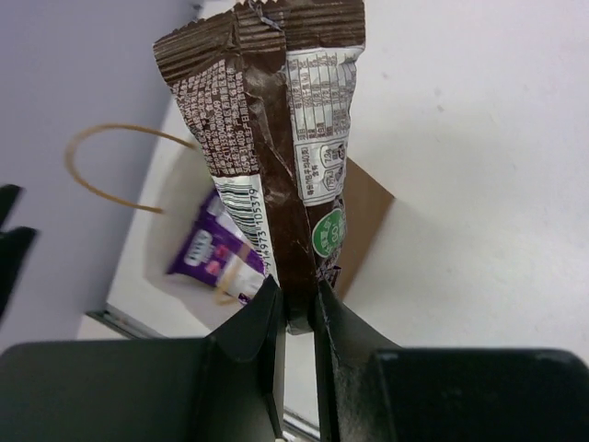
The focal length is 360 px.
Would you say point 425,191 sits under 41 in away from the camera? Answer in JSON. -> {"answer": true}
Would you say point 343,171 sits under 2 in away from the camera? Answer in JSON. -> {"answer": false}
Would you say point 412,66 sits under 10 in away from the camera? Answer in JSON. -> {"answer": false}
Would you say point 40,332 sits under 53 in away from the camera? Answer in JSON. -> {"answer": true}
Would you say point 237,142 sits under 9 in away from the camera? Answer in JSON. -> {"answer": true}
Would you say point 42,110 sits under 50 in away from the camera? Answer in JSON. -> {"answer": true}
